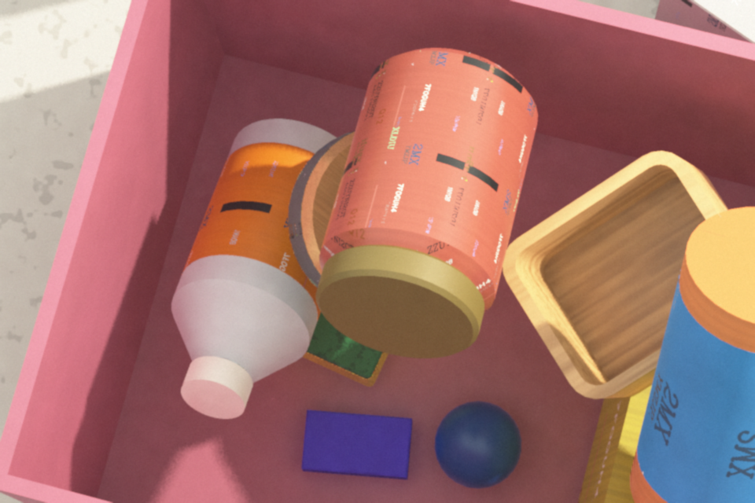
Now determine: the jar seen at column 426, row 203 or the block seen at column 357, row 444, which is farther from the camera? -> The block
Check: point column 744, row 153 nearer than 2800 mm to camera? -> Yes
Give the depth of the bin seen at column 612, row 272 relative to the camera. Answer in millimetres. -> 1076 mm
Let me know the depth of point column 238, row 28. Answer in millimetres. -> 1160 mm
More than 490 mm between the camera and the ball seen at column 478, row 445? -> Yes
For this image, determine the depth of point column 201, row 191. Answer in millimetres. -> 1206 mm
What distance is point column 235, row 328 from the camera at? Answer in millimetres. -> 1058 mm
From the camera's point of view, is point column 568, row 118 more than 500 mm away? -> Yes
